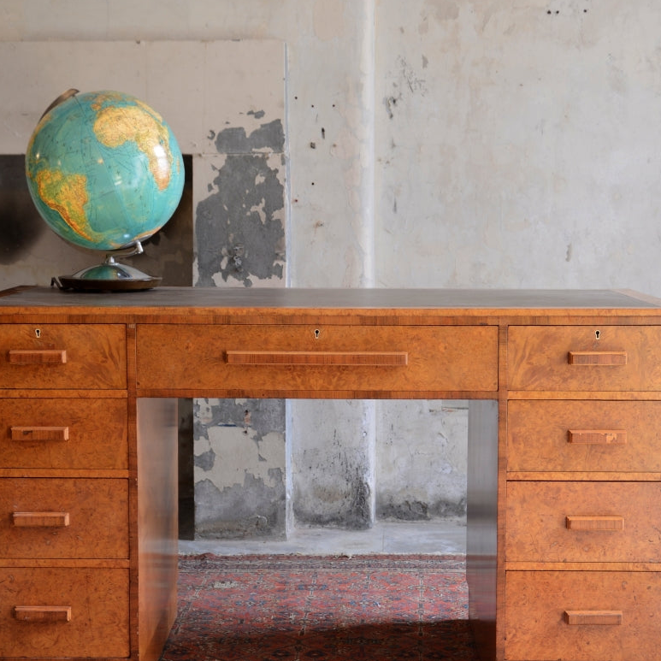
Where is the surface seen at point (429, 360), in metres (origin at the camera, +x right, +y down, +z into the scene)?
(0.25, 0.08, 2.62)

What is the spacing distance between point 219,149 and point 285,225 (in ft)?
1.35

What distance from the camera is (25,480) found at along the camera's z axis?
2.66m

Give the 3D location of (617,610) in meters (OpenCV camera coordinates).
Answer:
(0.74, 0.72, 2.62)

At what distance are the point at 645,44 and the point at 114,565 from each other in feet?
10.3

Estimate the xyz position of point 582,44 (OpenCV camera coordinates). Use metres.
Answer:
(1.06, -1.20, 4.43)

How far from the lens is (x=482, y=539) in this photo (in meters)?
2.97

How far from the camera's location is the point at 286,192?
14.1ft

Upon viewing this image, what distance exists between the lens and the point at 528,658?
2632 mm

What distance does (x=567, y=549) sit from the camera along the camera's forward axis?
8.63ft

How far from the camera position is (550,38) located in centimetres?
444

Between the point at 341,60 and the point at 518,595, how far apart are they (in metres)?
2.49

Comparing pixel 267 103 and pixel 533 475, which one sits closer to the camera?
pixel 533 475

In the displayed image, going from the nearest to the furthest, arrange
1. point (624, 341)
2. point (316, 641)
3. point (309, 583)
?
1. point (624, 341)
2. point (316, 641)
3. point (309, 583)

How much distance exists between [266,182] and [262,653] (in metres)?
1.99

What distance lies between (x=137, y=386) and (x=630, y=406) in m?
1.26

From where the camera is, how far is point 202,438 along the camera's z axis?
4334 mm

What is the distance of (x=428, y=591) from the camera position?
143 inches

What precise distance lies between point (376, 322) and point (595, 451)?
65cm

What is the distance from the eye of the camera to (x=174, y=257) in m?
4.72

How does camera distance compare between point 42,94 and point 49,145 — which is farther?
point 42,94

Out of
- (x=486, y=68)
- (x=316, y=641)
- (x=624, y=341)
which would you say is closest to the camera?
(x=624, y=341)

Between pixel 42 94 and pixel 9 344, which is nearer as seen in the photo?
pixel 9 344
